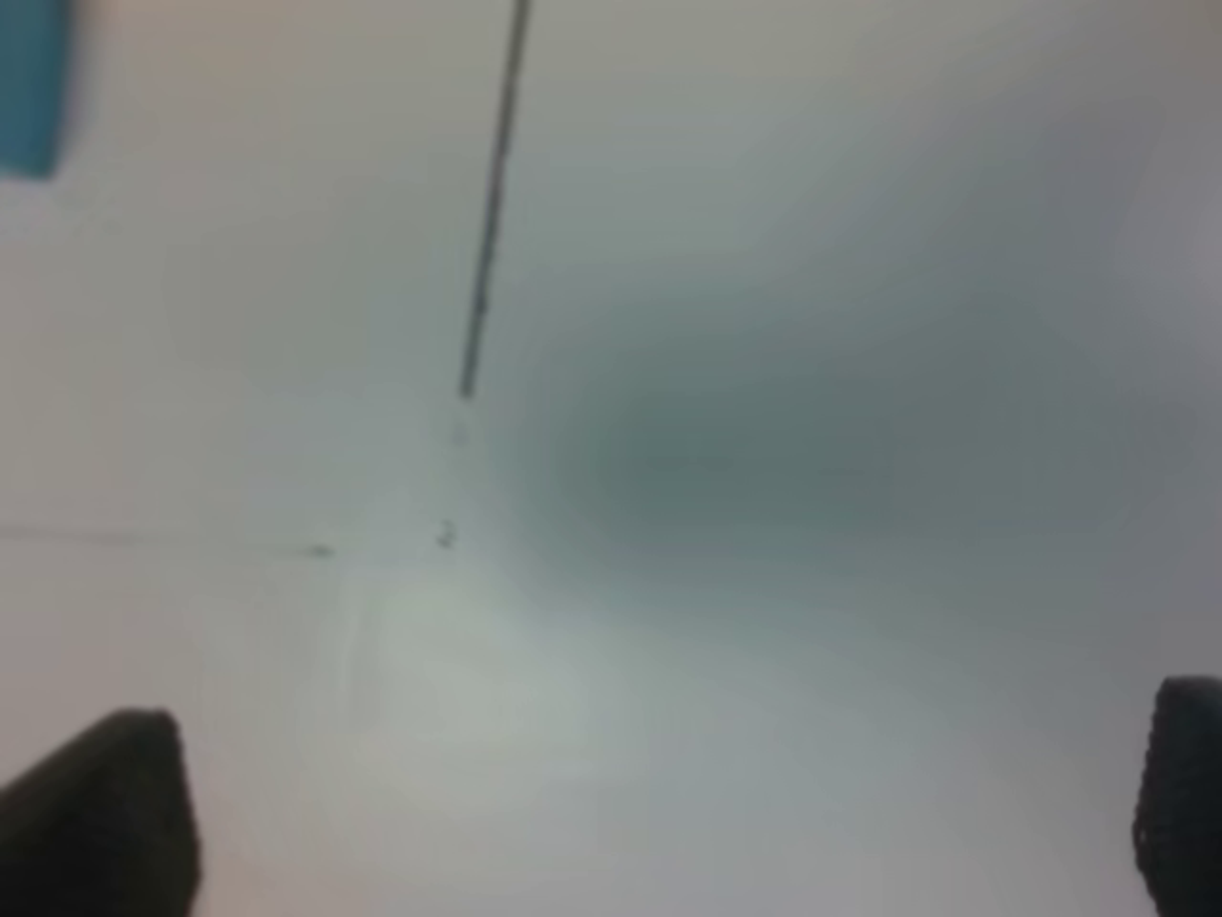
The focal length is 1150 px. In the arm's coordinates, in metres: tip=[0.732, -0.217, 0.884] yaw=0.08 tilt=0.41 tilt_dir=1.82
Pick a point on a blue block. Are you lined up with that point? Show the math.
Blue block: at (35, 144)
Where the gripper would land: (671, 610)
Gap right in the picture ≈ -0.138 m
Gap up in the picture ≈ 0.102 m
Picture right, in the arm's axes = (cos(yaw), sin(yaw)) = (cos(0.08), sin(0.08)) = (0.997, 0.080)
Picture up, in the arm's axes = (-sin(yaw), cos(yaw)) = (-0.080, 0.997)
Move = gap right × picture right + gap up × picture up = -0.138 × (0.997, 0.080) + 0.102 × (-0.080, 0.997) = (-0.146, 0.091) m
Goal = tip + move = (0.732, -0.217) + (-0.146, 0.091) = (0.586, -0.126) m
Length of the move = √((-0.146)² + 0.091²) = 0.172 m
Lined up (within 0.02 m)? 0.172 ≥ 0.02, so no
